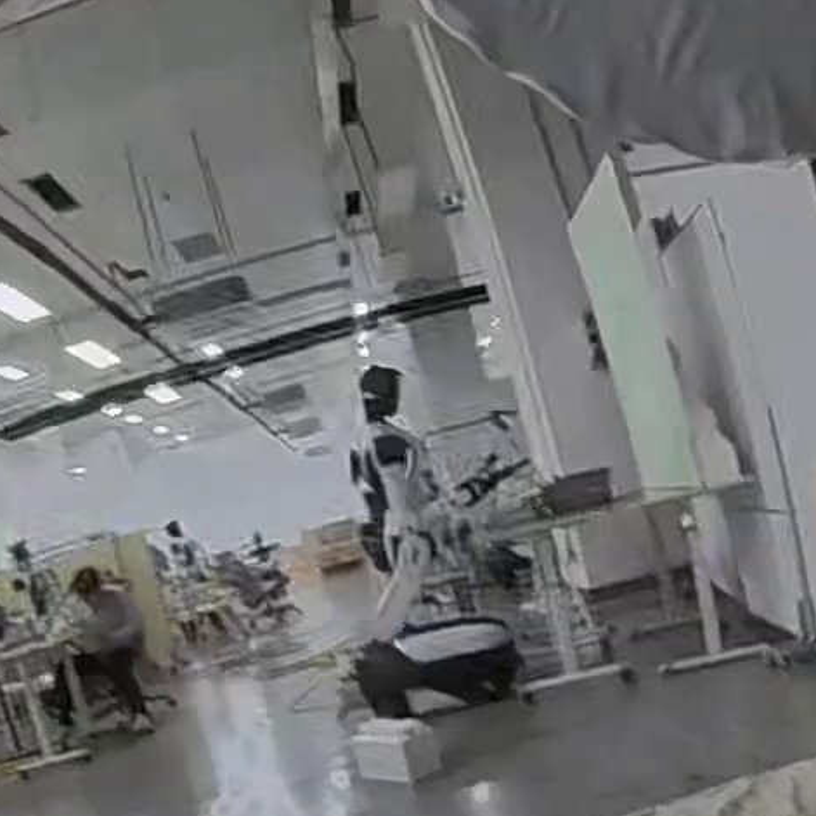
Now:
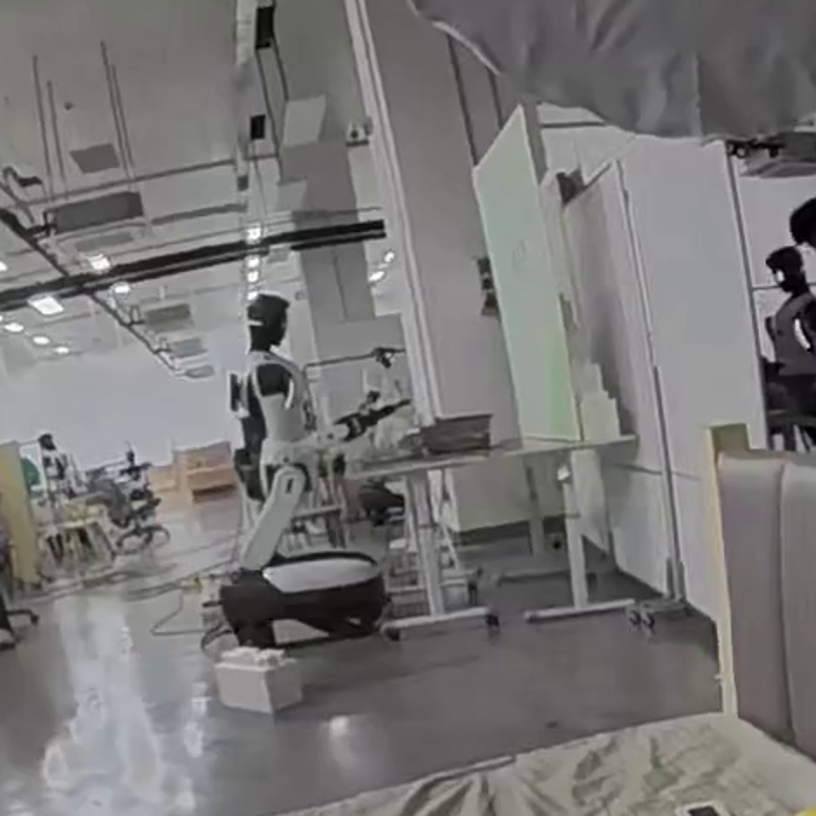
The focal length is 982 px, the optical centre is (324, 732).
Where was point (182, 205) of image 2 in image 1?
[287, 285]
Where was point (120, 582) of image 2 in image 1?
[255, 663]
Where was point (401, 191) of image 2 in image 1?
[499, 252]
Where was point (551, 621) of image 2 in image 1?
[686, 671]
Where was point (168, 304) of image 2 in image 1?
[283, 384]
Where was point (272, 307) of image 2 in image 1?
[384, 378]
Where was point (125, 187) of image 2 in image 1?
[229, 273]
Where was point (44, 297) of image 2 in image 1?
[159, 386]
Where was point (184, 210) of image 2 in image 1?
[290, 290]
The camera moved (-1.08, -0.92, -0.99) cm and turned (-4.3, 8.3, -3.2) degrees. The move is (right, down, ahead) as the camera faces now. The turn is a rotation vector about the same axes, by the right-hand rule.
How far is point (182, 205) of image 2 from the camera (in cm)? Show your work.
Match in image 1: (287, 285)
Lens distortion: too large to triangulate
Depth ≈ 734.4 cm
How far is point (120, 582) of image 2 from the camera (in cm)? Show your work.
Match in image 1: (255, 663)
Lens distortion: small
With the camera's turn undone = (255, 663) rotated by (4.3, -8.3, 3.2) degrees = (115, 578)
Disparity in x = 115 - 120 = -5 px, too small to triangulate
Depth ≈ 694.2 cm
